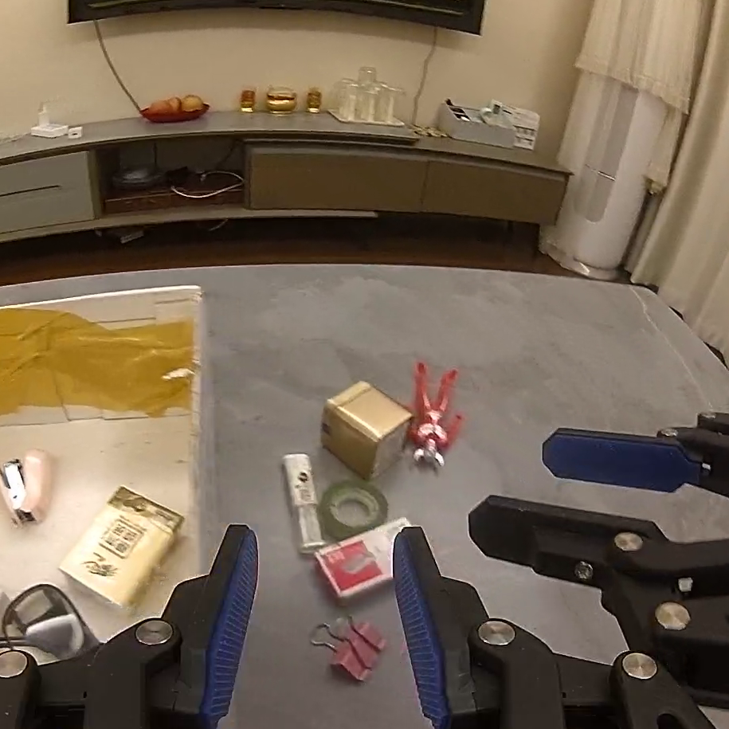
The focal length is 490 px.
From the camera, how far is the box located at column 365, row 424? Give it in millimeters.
346 millimeters, roughly.
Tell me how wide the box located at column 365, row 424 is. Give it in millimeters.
Around 67 millimeters, I'd say.
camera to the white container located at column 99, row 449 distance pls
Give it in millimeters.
Around 362 millimeters.
